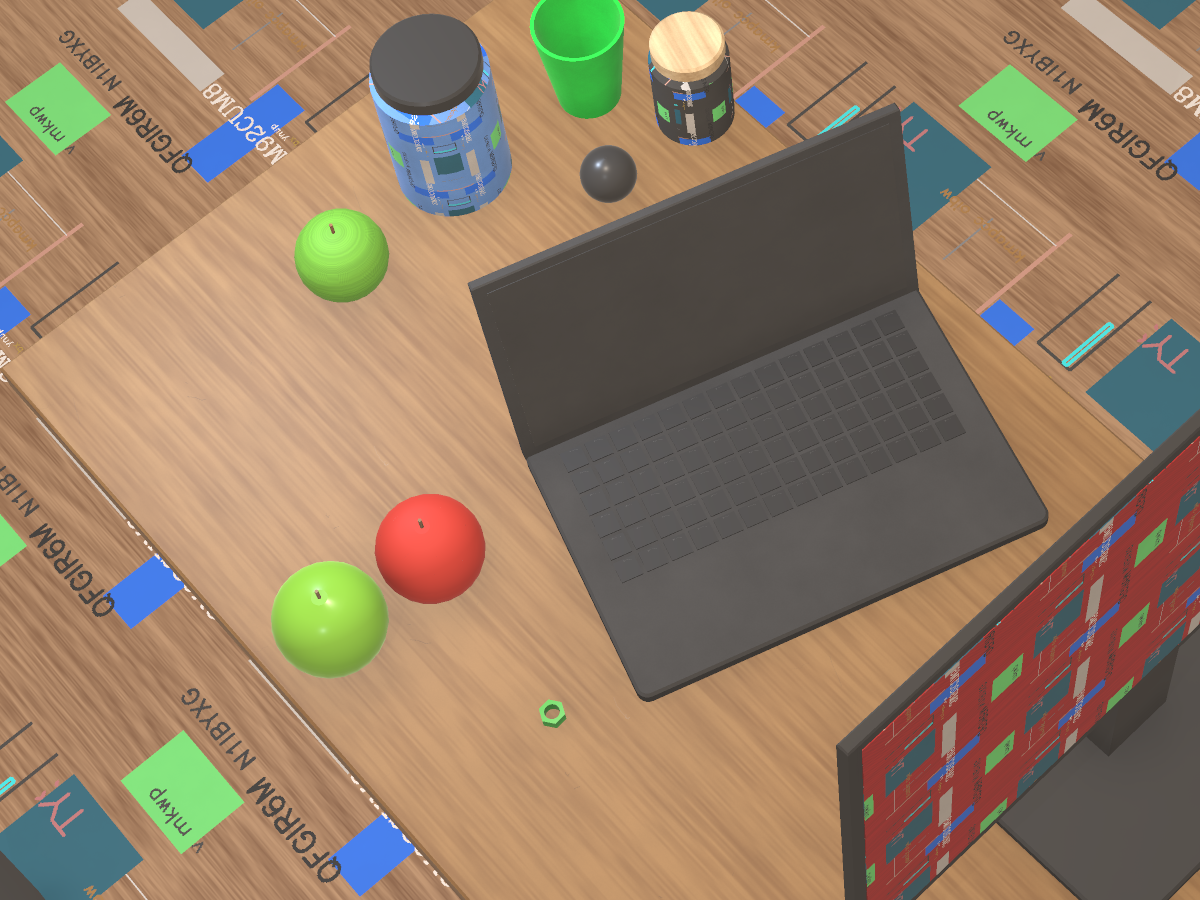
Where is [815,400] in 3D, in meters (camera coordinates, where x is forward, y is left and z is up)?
(1.826, -0.152, 0.035)

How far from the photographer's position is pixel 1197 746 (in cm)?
168.3

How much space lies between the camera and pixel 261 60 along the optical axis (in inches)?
118.14

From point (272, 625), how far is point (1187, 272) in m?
1.346

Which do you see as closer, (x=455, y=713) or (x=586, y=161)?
(x=455, y=713)

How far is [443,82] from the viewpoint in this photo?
71.75 inches

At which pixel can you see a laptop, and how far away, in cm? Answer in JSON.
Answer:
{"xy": [750, 408], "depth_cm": 182.8}

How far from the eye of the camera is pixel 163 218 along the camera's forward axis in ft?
9.555

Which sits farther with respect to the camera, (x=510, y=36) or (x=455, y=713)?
(x=510, y=36)

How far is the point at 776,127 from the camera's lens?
2885 mm

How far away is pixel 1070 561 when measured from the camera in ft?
4.158

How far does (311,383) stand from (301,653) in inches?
9.63

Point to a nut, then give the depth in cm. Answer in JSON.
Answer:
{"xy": [548, 707], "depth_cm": 174.8}

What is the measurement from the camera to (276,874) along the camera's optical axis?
8.330ft

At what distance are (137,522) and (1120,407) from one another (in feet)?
3.959

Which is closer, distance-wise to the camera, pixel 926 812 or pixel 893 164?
pixel 926 812

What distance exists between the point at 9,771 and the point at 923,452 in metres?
1.206

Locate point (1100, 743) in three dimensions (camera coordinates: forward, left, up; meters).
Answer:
(1.681, -0.326, -0.191)

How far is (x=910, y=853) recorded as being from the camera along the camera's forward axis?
1431mm
